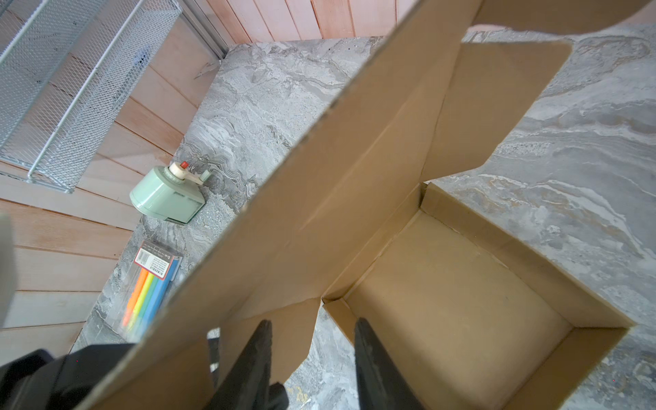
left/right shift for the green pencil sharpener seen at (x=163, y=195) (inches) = left: 9
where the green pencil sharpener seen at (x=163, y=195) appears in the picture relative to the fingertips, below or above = above
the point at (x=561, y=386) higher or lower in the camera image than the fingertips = lower
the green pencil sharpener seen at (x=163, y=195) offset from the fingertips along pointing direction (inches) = 10
